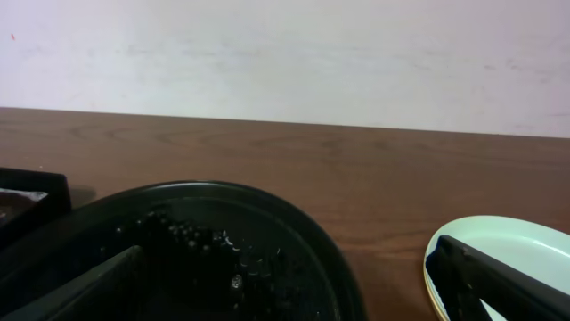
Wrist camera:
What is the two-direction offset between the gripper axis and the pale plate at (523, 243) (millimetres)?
right by 252 mm, down by 134 mm
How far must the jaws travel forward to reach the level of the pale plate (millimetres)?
approx. 167 mm
